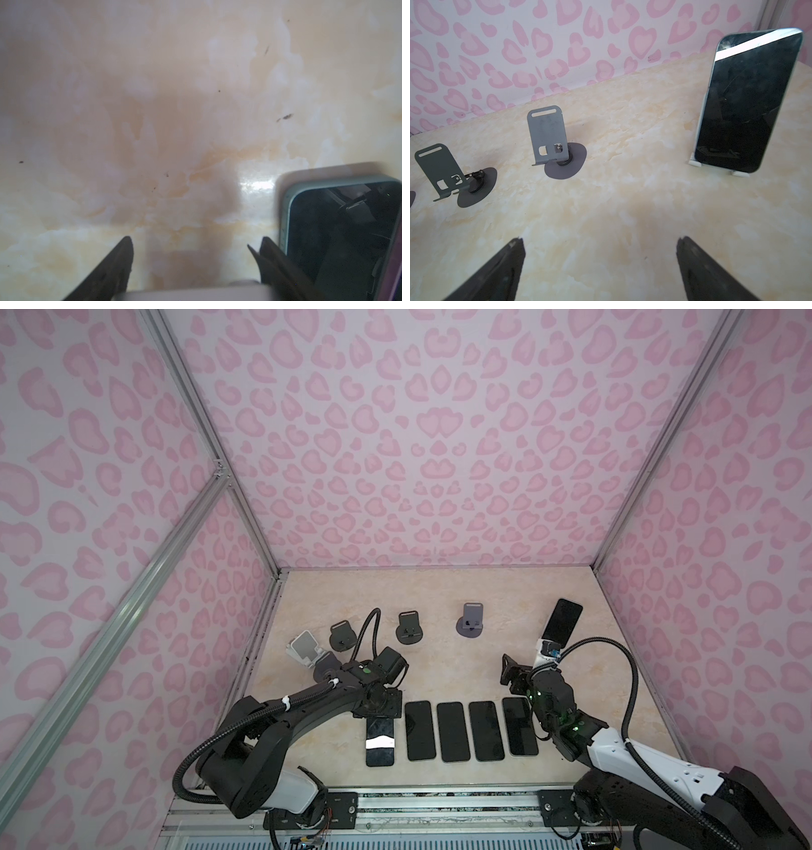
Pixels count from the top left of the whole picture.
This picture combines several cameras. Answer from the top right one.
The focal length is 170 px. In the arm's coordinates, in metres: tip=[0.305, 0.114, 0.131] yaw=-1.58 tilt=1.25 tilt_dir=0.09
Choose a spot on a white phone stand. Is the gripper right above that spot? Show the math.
White phone stand: at (696, 162)
Going straight down, the gripper lands at: (630, 283)
Gap right in the picture ≈ 0.112 m
Gap up in the picture ≈ 0.123 m
Picture right, in the arm's axes = (cos(yaw), sin(yaw)) = (cos(-1.58), sin(-1.58)) = (-0.009, -1.000)
Picture up, in the arm's axes = (-sin(yaw), cos(yaw)) = (1.000, -0.009)
Move = gap right · picture right + gap up · picture up = 0.112 · (-0.009, -1.000) + 0.123 · (1.000, -0.009) = (0.122, -0.113) m
Goal = tip + move = (0.305, 0.114) + (0.122, -0.113) = (0.427, 0.001) m
Distance to move = √(0.122² + (-0.113)²) = 0.166 m
Lined up (within 0.02 m)? 0.166 ≥ 0.02, so no
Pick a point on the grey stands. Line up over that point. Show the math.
Grey stands: at (547, 135)
Going straight down, the gripper lands at: (630, 283)
Gap right in the picture ≈ -0.097 m
Gap up in the picture ≈ 0.174 m
Picture right, in the arm's axes = (cos(yaw), sin(yaw)) = (cos(-1.58), sin(-1.58)) = (-0.009, -1.000)
Picture up, in the arm's axes = (-sin(yaw), cos(yaw)) = (1.000, -0.009)
Move = gap right · picture right + gap up · picture up = -0.097 · (-0.009, -1.000) + 0.174 · (1.000, -0.009) = (0.175, 0.095) m
Goal = tip + move = (0.305, 0.114) + (0.175, 0.095) = (0.480, 0.209) m
Distance to move = √(0.175² + 0.095²) = 0.199 m
Lined up before moving (within 0.02 m)? 0.199 ≥ 0.02, so no
